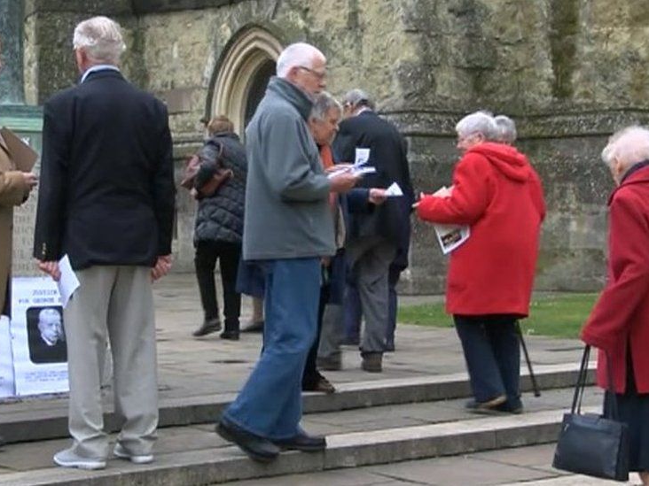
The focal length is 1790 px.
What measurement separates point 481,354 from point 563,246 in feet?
34.3

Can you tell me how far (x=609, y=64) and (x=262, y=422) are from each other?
12746mm

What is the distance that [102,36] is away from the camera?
26.0 ft

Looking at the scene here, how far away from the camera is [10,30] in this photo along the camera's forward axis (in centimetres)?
1004

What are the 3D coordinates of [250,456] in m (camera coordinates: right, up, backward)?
(-0.34, -0.98, -8.22)

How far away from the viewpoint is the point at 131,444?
7999mm

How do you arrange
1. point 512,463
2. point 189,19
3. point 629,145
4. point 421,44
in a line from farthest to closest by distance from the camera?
point 189,19
point 421,44
point 512,463
point 629,145

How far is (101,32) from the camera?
794 centimetres

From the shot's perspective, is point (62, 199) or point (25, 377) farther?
point (25, 377)

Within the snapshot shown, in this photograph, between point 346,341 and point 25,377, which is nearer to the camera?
point 25,377

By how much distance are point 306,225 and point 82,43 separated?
1303 millimetres

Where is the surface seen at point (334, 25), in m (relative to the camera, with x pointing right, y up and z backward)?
(0.12, 2.54, -20.89)

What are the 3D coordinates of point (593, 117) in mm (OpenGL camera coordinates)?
(3009, 1408, -20064)

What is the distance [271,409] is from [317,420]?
161 cm

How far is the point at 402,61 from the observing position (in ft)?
65.1

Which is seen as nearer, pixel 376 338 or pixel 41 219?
pixel 41 219

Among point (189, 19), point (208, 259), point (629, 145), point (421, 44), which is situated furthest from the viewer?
point (189, 19)

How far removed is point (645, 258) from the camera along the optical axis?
24.1 ft

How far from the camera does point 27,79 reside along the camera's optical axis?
24943 mm

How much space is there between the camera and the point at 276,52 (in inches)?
873

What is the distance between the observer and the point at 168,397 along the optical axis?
9640 millimetres

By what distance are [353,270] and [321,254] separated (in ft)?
10.9

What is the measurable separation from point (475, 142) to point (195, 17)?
14135mm
